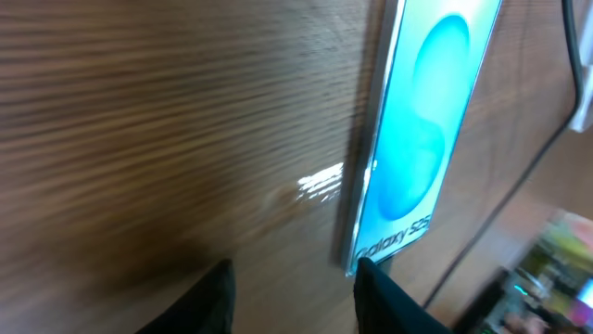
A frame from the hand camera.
| remaining stroke from the jaw tips to the phone (m) | 0.050 |
| the phone lateral position vs fingertips (m; use signs: + is right) | 0.053 |
| tool-frame up/down offset to the phone (m; positive means down) | -0.069 |
